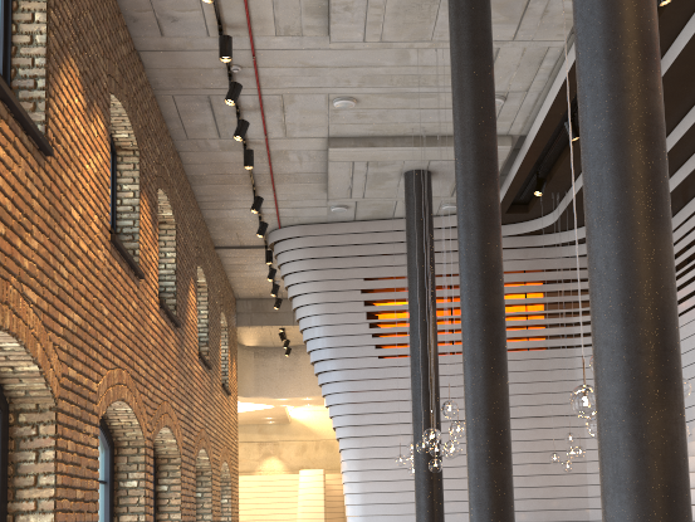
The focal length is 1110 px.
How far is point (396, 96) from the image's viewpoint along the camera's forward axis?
42.1 feet

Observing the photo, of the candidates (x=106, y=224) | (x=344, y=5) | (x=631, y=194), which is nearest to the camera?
(x=631, y=194)

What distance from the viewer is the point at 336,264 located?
18.0m

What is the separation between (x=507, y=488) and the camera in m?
8.83

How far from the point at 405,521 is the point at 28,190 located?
1155cm

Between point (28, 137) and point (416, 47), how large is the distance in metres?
5.09

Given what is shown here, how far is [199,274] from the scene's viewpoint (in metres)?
17.6

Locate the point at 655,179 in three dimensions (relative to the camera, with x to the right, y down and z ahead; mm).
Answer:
(1330, -350, 4799)

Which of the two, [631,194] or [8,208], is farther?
[8,208]

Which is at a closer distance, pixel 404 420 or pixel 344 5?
pixel 344 5

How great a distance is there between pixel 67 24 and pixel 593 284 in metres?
5.06

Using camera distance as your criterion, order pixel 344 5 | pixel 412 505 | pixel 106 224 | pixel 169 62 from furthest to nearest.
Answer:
1. pixel 412 505
2. pixel 169 62
3. pixel 344 5
4. pixel 106 224

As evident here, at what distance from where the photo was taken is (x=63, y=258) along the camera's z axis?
786 centimetres

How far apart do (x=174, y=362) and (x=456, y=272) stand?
579 centimetres

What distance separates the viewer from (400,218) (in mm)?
17889

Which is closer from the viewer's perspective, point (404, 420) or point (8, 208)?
point (8, 208)

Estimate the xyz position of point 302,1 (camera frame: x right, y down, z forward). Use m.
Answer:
(-0.41, -2.38, 10.52)

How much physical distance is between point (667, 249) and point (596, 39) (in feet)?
3.25

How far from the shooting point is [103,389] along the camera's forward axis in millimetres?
9128

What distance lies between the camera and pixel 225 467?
20.9 m

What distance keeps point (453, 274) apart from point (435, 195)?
203 cm

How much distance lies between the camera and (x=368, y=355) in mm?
17698

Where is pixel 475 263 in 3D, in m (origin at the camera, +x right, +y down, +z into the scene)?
(1.07, 0.02, 9.24)
